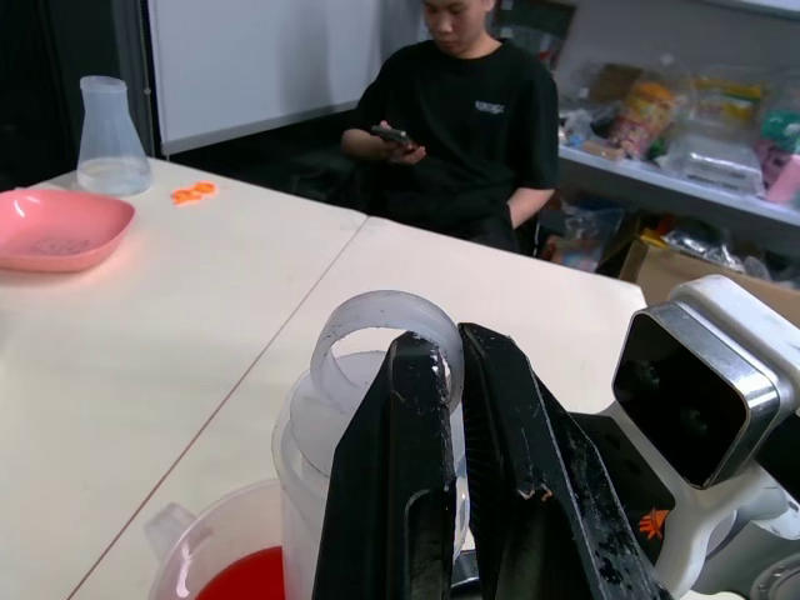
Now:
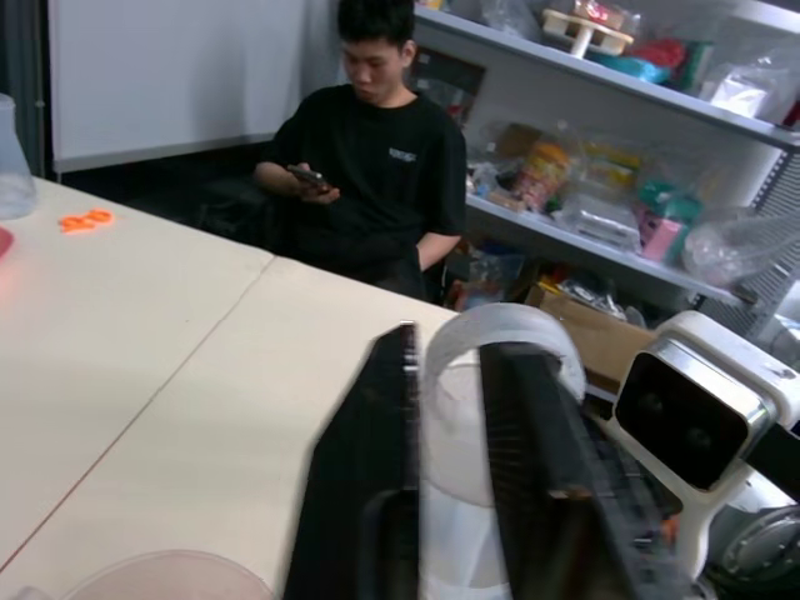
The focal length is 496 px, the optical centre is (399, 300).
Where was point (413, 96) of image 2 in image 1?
[497, 44]
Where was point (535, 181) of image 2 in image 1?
[635, 126]
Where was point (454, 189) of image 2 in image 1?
[546, 140]
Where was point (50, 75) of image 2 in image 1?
[154, 62]
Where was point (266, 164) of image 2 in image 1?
[352, 131]
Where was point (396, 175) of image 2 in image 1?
[484, 129]
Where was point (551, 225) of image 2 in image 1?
[655, 172]
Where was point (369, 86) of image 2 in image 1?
[451, 36]
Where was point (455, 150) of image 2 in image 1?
[546, 97]
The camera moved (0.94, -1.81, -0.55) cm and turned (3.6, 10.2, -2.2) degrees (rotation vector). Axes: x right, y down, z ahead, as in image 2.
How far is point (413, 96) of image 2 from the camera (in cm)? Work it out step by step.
Match in image 1: (497, 44)
Lens distortion: small
Without the rotation = (497, 44) rotated by (-3.6, -10.2, 2.2) degrees = (415, 89)
Disparity in y = 89 - 96 = -7 px, too small to triangulate
Estimated depth ≈ 121.6 cm
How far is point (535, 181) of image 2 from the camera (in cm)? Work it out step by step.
Match in image 1: (635, 126)
Lens distortion: small
Without the rotation = (635, 126) rotated by (-3.6, -10.2, 2.2) degrees = (536, 177)
Disparity in y = 177 - 181 = -4 px, too small to triangulate
Estimated depth ≈ 162.8 cm
